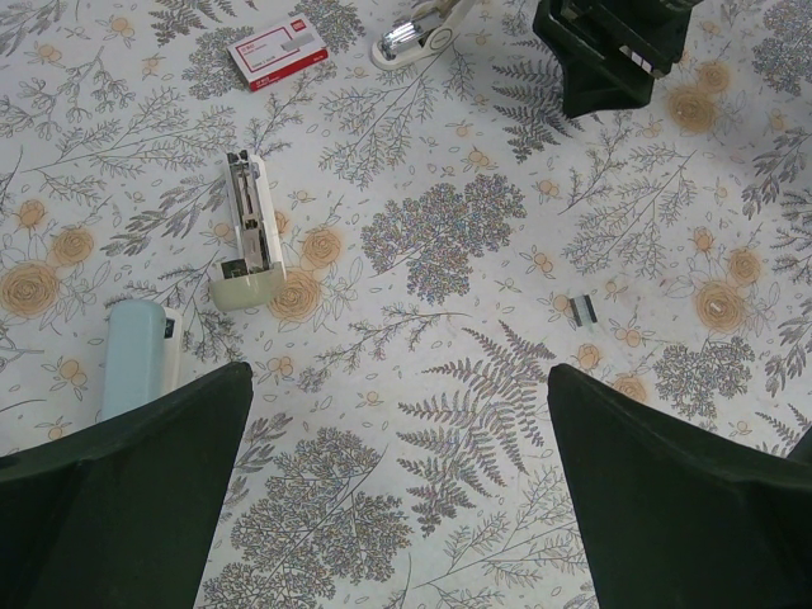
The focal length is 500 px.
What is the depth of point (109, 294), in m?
0.344
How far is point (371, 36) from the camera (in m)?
0.405
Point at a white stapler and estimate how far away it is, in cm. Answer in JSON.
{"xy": [251, 278], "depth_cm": 28.4}
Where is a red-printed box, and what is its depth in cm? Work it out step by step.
Position in the image: (274, 53)
Opposite edges: (240, 68), (317, 33)
Apparent span = √((317 − 240)² + (68 − 33)²) = 85 px
Real span ≈ 6.7 cm
Depth = focal length × real span ÷ apparent span = 500 × 6.7 ÷ 85 = 39.4 cm
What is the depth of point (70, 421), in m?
0.324
